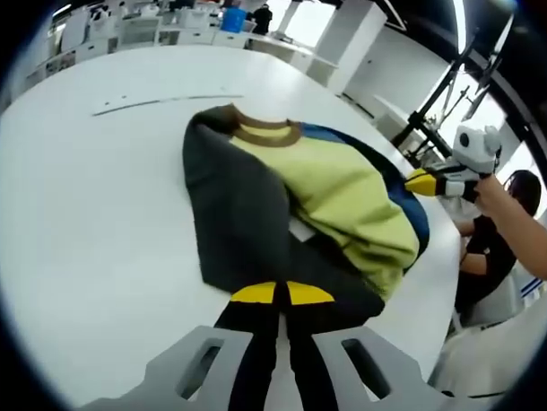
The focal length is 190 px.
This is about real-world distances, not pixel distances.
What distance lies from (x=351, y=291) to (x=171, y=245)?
15.2 cm

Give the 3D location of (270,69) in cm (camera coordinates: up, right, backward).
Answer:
(45.9, -1.5, -52.6)

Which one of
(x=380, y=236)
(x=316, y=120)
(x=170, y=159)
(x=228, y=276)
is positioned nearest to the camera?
(x=228, y=276)

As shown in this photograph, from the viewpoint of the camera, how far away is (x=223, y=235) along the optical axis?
0.448 feet

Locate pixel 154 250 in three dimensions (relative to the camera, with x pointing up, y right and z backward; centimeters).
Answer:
(-3.5, -9.1, -12.3)

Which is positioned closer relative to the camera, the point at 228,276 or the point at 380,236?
the point at 228,276

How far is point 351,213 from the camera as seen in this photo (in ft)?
0.546

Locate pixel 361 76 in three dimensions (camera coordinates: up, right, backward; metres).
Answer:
(3.076, 2.075, -3.413)

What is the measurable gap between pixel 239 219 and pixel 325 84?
4.077 m

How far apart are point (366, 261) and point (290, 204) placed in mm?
94

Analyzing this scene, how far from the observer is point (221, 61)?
44.8cm

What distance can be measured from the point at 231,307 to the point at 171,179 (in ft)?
0.445

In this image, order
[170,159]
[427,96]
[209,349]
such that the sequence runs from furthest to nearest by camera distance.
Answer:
1. [427,96]
2. [170,159]
3. [209,349]

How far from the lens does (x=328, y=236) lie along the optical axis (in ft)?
0.580

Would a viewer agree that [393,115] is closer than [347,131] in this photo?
No

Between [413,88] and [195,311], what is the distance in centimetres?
472.8

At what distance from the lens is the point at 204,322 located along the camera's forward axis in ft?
0.351

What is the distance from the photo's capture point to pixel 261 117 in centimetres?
28.7

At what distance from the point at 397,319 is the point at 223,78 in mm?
526

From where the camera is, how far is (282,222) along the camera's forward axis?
14.7 centimetres

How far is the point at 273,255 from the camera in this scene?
0.131m

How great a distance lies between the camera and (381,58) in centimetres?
284.2

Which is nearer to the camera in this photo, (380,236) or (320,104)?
(380,236)
